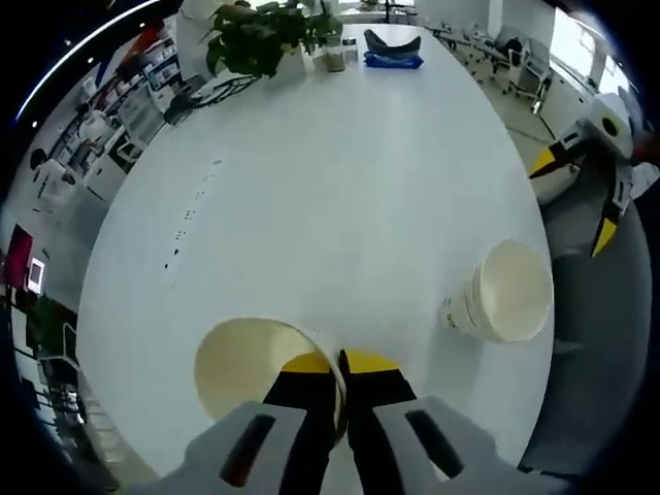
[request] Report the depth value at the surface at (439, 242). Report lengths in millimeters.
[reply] 244 mm
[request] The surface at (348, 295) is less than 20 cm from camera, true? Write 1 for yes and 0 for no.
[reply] 0
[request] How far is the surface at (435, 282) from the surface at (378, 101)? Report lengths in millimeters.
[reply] 385 mm
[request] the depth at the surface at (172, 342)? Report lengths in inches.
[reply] 9.3 in
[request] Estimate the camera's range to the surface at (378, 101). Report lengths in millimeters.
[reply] 386 mm
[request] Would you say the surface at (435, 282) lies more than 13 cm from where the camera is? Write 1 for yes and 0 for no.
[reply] 1
